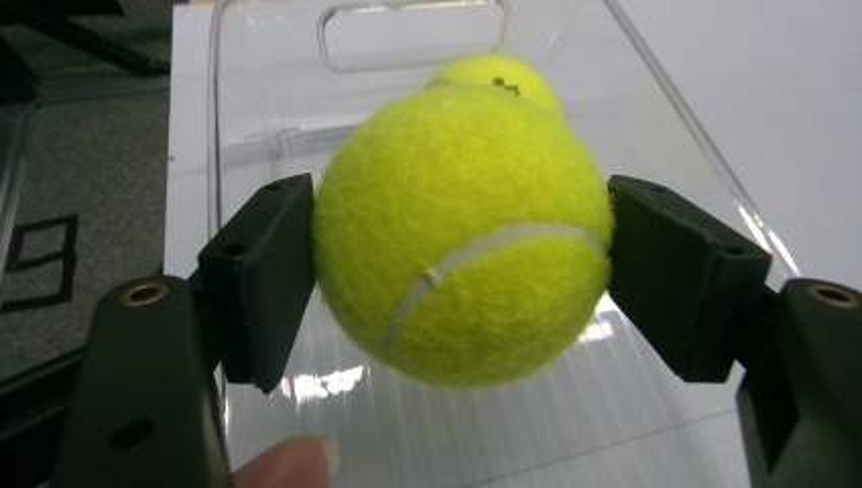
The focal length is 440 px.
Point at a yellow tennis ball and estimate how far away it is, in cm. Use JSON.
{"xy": [464, 218], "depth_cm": 6.6}
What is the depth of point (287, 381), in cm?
16.8
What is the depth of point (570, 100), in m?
0.261
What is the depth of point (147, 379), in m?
0.055
